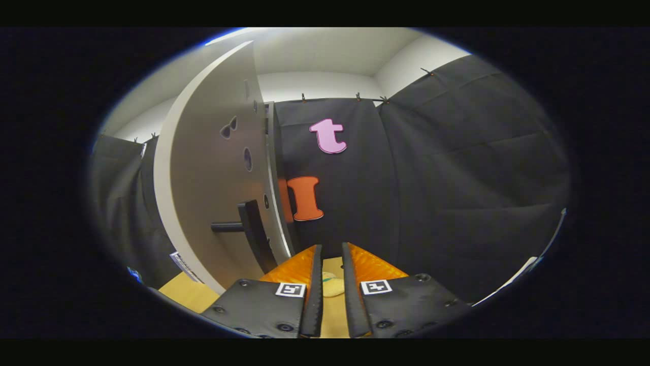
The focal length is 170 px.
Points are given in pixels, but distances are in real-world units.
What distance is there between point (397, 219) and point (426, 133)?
0.600m

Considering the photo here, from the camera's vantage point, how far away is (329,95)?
1.438 m

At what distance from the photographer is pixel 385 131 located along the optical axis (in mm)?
949

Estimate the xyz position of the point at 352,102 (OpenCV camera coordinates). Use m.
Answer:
(0.145, -0.627, 0.906)

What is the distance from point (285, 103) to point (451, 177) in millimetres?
1025

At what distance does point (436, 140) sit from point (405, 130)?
0.207 metres

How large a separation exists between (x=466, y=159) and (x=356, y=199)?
63.6 cm

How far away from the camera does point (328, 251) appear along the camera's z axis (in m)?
0.915

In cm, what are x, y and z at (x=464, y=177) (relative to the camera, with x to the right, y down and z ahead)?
(63.4, -6.4, 59.0)

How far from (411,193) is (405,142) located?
33.9 centimetres

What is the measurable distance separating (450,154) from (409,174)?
29.0 cm

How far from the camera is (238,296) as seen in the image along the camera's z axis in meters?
0.057

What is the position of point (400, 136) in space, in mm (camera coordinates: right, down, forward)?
(425, -363, 882)

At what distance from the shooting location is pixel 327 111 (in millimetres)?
883

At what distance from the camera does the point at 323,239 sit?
2.980 feet

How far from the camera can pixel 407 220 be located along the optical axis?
0.897 metres

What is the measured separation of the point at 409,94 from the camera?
0.742 m

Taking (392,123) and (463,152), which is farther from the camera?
(392,123)

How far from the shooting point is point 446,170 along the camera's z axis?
67.4 cm

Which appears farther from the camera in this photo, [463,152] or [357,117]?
[357,117]
